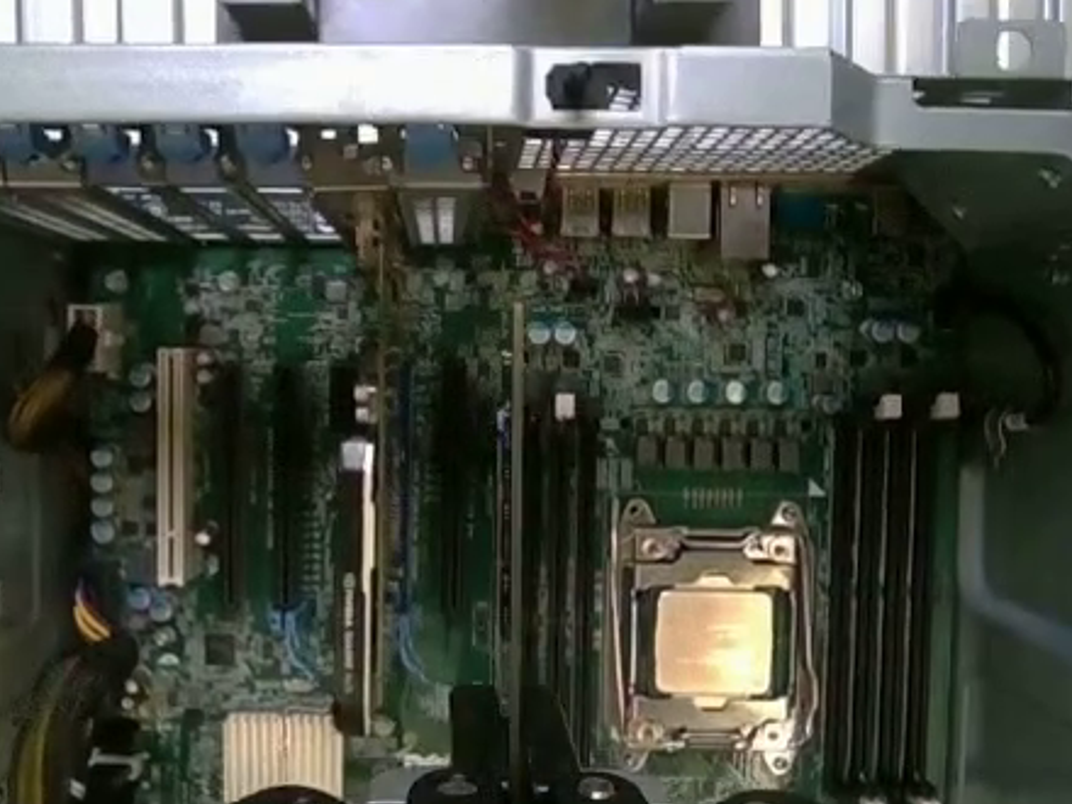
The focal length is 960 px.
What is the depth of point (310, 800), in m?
0.103
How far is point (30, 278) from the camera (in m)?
0.324
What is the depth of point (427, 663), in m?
0.359
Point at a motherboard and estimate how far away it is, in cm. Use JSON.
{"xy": [539, 425], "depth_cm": 34.9}
